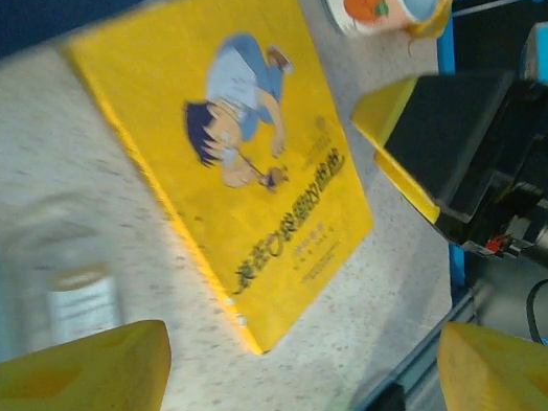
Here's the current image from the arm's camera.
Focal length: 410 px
the yellow cartoon book at (x=234, y=143) distance from viewpoint: 238 mm
Euclidean distance the spot at (x=438, y=153) to the spot at (x=518, y=359): 107 mm
lens-to-spot at (x=271, y=244) distance: 263 mm
distance the spot at (x=18, y=265) to the yellow cartoon book at (x=234, y=143): 121 mm
distance camera to the spot at (x=438, y=153): 161 mm
the spot at (x=145, y=371)/the spot at (x=85, y=407) closer to camera: The spot at (x=85, y=407)
closer to camera (the spot at (x=518, y=359) vs the spot at (x=18, y=265)): The spot at (x=518, y=359)
